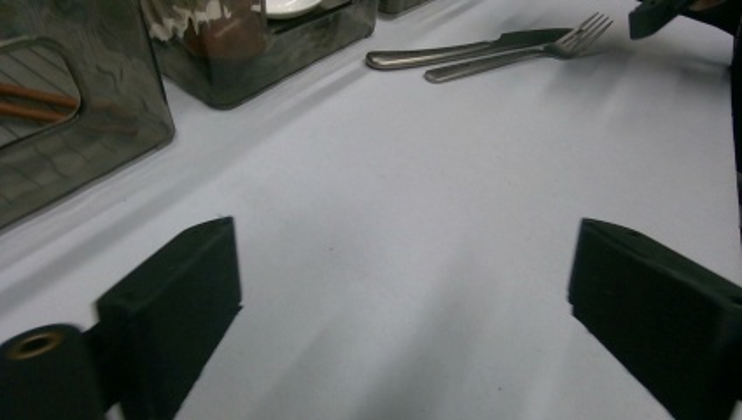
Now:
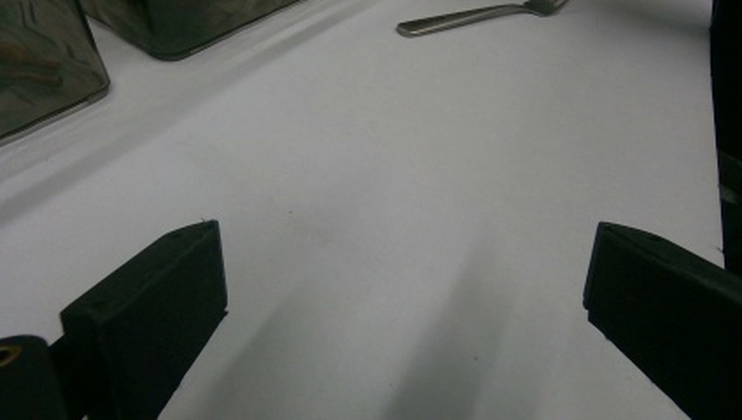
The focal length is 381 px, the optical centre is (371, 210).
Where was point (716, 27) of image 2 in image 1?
[735, 67]
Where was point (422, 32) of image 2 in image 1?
[448, 78]
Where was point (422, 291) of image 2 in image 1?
[451, 324]
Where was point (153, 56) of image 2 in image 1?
[210, 106]
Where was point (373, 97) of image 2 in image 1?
[404, 140]
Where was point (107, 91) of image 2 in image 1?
[172, 139]
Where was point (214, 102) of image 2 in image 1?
[262, 147]
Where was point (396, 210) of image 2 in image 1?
[426, 248]
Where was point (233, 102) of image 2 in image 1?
[279, 146]
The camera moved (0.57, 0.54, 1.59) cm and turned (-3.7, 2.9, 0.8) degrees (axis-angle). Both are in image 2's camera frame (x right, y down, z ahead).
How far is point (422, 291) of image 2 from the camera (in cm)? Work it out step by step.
Match in image 1: (451, 324)
Lens distortion: small
With the camera's turn undone = (451, 324) rotated by (3.7, -2.9, -0.8) degrees = (431, 296)
Shift in x = 431 - 422 = 9 px, too small to triangulate
Depth ≈ 13.4 cm
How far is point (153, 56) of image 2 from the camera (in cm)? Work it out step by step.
Match in image 1: (210, 106)
Lens distortion: small
With the camera's turn undone = (210, 106) rotated by (3.7, -2.9, -0.8) degrees = (182, 79)
Shift in x = 182 - 153 = 29 px
Pixels from centre = 182 - 371 = -189 px
Depth = (focal length · move right - pixels from centre · move ahead) / shift = (381 · 0.57 - (-189) · 1.59) / 29 = (217.17 - (-300.51)) / 29 = 517.68 / 29 = 17.9 cm
